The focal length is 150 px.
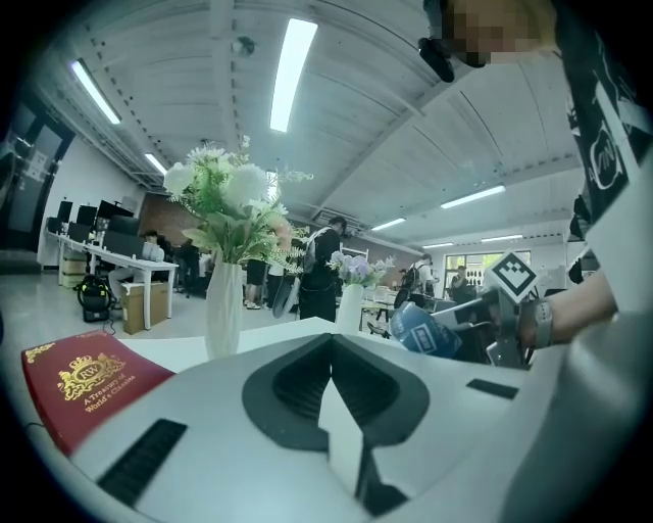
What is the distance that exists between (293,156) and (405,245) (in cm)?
411.1

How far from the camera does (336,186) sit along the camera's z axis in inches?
117.27

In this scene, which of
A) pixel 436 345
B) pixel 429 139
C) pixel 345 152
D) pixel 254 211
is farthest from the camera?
pixel 345 152

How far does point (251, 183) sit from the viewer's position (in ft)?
0.683

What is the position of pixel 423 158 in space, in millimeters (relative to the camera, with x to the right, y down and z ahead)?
(1457, -1570, 1892)

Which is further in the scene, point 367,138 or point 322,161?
point 322,161

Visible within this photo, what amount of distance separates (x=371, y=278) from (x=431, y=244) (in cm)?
500.2

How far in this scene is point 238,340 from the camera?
0.255 meters

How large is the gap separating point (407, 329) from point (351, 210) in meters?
4.414

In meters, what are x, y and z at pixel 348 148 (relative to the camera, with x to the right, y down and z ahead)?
(0.298, -1.724, 2.051)

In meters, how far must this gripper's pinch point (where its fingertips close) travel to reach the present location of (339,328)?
0.379

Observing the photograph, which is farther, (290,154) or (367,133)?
(290,154)

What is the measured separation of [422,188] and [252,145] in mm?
3224

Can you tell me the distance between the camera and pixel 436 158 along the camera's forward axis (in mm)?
1806

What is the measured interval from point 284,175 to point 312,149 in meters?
2.526

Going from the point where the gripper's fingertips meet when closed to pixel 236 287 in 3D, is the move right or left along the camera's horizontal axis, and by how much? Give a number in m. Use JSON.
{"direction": "left", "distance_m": 0.176}

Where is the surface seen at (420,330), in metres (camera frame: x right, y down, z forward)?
(0.098, 0.074, 0.142)

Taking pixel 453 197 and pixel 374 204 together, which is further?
pixel 374 204

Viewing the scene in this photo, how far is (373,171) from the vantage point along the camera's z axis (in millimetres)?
2466

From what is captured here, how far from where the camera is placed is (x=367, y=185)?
2.932 m

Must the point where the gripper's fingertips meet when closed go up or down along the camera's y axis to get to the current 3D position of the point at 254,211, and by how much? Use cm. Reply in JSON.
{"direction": "up", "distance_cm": 13.4}

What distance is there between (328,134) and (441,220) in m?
3.559

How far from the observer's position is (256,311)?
114.24 inches

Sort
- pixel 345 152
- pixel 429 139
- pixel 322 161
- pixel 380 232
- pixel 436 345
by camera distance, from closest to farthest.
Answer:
1. pixel 436 345
2. pixel 429 139
3. pixel 345 152
4. pixel 322 161
5. pixel 380 232

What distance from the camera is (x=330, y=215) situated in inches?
170.73

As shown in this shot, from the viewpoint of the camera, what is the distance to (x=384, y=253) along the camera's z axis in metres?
4.702

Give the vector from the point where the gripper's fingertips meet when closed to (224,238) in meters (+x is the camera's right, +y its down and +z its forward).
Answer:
(-0.183, -0.091, 0.119)
